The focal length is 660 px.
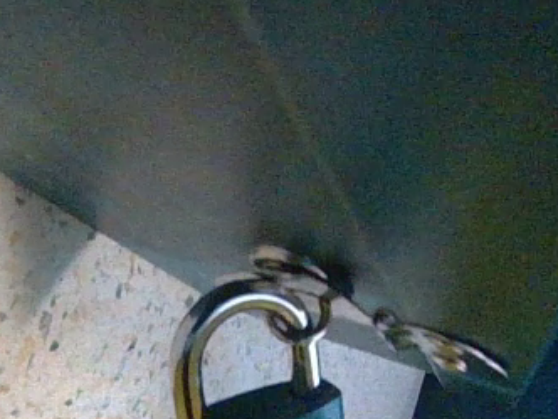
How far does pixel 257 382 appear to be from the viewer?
0.695 ft

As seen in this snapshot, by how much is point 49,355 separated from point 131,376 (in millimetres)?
30

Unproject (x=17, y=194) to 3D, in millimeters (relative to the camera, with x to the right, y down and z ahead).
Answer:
(-39, -2, 96)

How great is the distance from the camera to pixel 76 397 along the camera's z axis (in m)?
0.122

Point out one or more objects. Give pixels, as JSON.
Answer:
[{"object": "small metal ring", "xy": [323, 313]}]

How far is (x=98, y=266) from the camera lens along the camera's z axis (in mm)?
119

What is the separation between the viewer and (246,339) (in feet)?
0.637

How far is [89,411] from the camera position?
0.417ft

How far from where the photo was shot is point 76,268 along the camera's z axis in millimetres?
113

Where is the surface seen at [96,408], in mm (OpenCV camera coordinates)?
(-37, 40, 129)

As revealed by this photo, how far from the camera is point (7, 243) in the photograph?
96 millimetres

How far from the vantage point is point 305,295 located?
0.322ft
